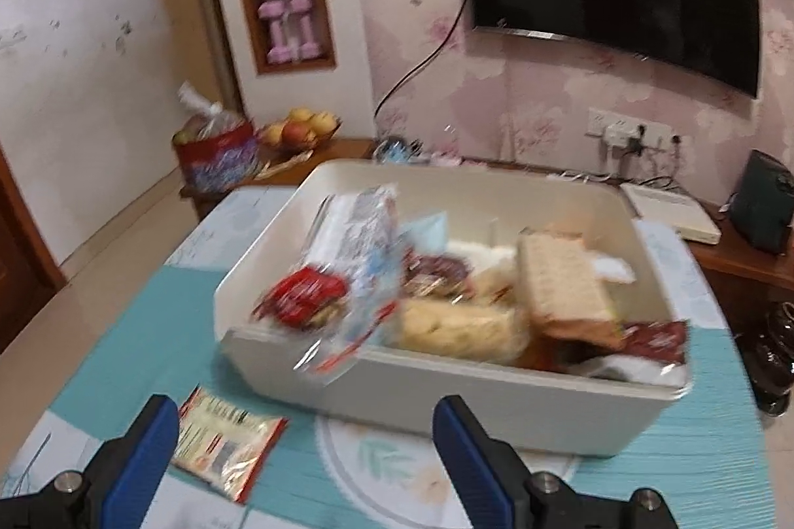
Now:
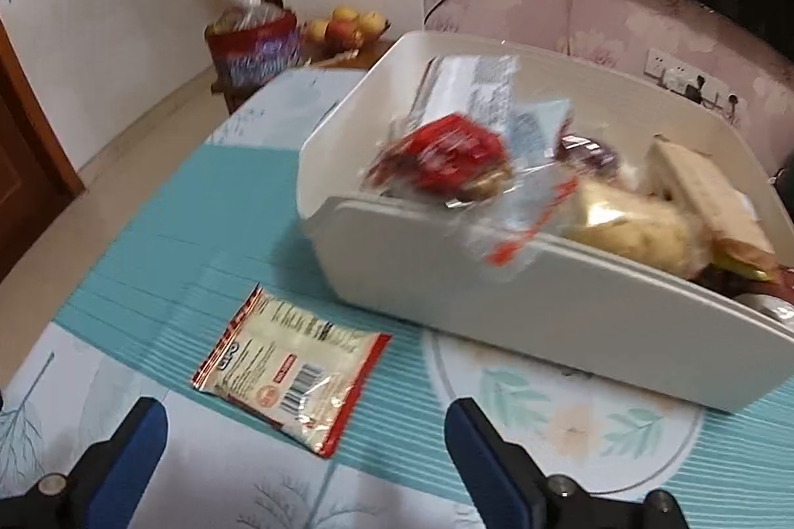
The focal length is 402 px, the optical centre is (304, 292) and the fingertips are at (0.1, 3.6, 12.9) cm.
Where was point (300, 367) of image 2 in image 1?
[223, 443]
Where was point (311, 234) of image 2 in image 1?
[226, 350]
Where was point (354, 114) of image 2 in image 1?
[266, 248]
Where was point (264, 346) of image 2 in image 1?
[200, 429]
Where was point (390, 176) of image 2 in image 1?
[264, 314]
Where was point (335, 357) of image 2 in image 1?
[247, 436]
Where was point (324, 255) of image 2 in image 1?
[239, 364]
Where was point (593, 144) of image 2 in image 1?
[439, 260]
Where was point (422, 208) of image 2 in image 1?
[284, 334]
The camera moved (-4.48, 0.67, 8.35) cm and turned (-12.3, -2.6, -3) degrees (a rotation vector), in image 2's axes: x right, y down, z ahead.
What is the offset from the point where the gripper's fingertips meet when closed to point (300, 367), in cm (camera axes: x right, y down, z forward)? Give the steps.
Match in image 1: (223, 443)
Lens distortion: too large to triangulate
Estimated depth ≈ 19.3 cm
Right of the camera = (x − centre x) × depth ÷ focal length = (300 − 304) × 19.3 ÷ 402 = -0.2 cm
Down from the camera = (y − centre y) × depth ÷ focal length = (367 − 292) × 19.3 ÷ 402 = 3.6 cm
Offset = (right, down, depth) − fingertips = (-0.2, 3.6, 19.3) − (0.1, 3.6, 12.9) = (-0.3, 0.0, 6.4) cm
Between the fingers? no
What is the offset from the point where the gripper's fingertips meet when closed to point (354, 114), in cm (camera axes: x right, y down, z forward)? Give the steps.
Match in image 1: (266, 248)
Lens distortion: too large to triangulate
Estimated depth ≈ 22.4 cm
Right of the camera ≈ 3.0 cm
Down from the camera ≈ -10.7 cm
Offset = (right, down, depth) − fingertips = (3.0, -10.7, 22.4) − (0.1, 3.6, 12.9) = (2.9, -14.3, 9.5) cm
Between the fingers? no
